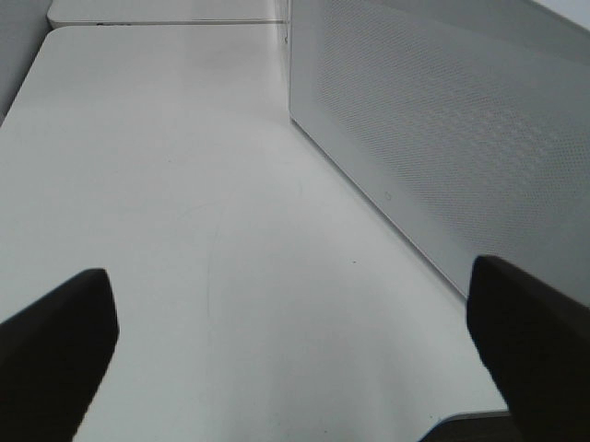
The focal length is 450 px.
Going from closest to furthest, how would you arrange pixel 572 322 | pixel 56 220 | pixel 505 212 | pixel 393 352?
pixel 572 322 < pixel 505 212 < pixel 393 352 < pixel 56 220

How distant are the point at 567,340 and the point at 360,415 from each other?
295mm

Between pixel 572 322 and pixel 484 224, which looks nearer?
pixel 572 322

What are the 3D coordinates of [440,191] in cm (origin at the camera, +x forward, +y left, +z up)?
(37.4, -12.0, 0.7)

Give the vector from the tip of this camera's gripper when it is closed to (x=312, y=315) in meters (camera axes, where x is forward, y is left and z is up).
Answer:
(0.278, -0.017, -0.069)

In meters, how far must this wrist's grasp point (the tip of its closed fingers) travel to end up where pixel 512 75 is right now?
0.228

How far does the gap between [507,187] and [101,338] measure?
28.0 centimetres

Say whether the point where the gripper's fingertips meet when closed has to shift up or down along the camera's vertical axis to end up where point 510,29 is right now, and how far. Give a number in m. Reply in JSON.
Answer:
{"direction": "up", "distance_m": 0.130}

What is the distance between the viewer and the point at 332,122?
479 millimetres

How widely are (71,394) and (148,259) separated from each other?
13.69 inches

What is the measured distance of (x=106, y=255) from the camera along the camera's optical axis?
17.14 inches

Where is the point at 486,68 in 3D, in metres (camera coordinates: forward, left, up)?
(0.288, -0.121, 0.083)

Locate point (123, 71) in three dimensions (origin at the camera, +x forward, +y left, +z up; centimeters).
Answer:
(63.0, 23.3, 17.8)

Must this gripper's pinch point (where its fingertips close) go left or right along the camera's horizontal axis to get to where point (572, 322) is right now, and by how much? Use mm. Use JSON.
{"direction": "right", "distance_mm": 52}

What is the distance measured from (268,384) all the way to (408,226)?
0.194 m

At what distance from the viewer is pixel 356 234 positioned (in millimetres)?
456

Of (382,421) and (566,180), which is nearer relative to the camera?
(566,180)

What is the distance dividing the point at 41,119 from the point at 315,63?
348mm

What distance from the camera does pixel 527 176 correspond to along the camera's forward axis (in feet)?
0.960

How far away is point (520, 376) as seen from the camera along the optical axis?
0.102 m

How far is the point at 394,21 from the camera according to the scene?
0.343 meters

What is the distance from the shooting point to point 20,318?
0.091m

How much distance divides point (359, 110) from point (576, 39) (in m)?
0.211

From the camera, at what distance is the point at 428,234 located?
417 mm

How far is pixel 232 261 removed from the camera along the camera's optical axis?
1.424 ft

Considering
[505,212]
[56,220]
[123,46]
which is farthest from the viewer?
[123,46]

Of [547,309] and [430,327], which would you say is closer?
[547,309]
